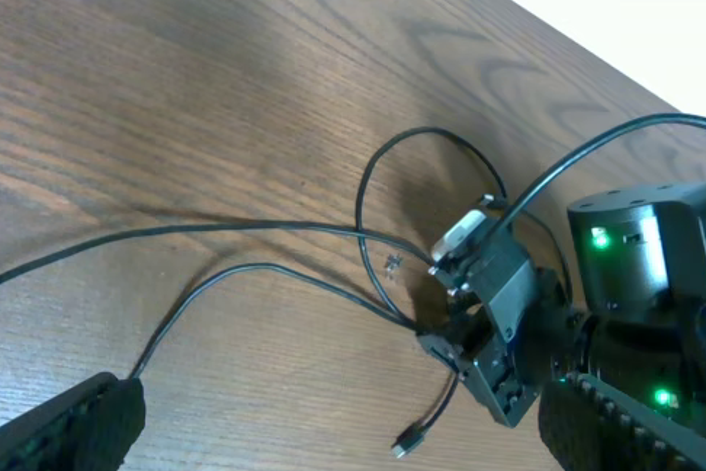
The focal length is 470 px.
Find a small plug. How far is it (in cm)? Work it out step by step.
Location: (410, 438)
Edge pixels: (394, 455), (423, 426)
Size in pixels = √((423 - 394)² + (455 - 426)²) = 41 px
Physical size ≈ 3.3 cm
Distance from the camera = focal length · physical size / size in pixels = 470 · 3.3 / 41 = 37.8 cm
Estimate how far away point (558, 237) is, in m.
0.50
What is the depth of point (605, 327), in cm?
26.3
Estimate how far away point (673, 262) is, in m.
0.22
